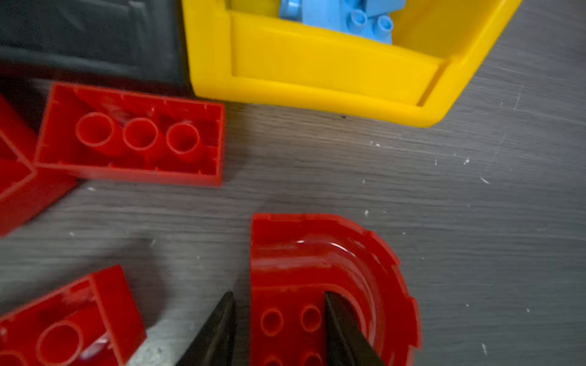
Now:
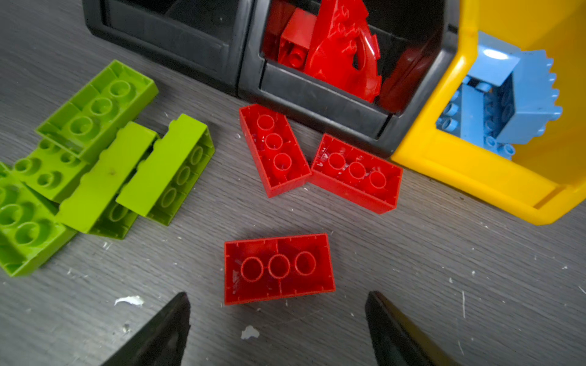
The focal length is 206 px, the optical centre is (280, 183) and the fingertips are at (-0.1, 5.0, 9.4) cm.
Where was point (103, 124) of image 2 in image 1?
out of view
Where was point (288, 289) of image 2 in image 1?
out of view
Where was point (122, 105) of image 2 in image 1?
out of view
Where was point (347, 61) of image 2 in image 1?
out of view
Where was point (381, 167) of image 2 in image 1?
[188, 112]
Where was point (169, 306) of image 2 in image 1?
out of view
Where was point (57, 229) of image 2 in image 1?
out of view
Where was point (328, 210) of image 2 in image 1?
[140, 209]
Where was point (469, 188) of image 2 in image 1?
[330, 105]
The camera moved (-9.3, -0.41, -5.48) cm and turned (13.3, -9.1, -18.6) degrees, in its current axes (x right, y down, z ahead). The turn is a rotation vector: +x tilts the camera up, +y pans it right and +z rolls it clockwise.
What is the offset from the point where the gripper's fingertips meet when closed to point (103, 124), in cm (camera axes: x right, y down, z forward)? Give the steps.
Match in image 1: out of view, so can't triangulate
Depth by eye ≈ 13.2 cm
Right of the camera ≈ -11.4 cm
Down from the camera ≈ -3.6 cm
Offset = (right, down, depth) − fingertips = (-11.4, -3.6, 13.2) − (-0.1, 5.0, 9.4) = (-11.3, -8.6, 3.8) cm
Between the fingers? no
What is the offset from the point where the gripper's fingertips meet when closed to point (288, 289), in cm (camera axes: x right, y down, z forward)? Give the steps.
Match in image 1: out of view, so can't triangulate
Depth by eye ≈ 12.2 cm
Right of the camera ≈ 0.5 cm
Down from the camera ≈ 5.9 cm
Offset = (right, down, depth) − fingertips = (0.5, 5.9, 12.2) − (-0.1, 5.0, 9.4) = (0.6, 0.9, 2.8) cm
Between the fingers? no
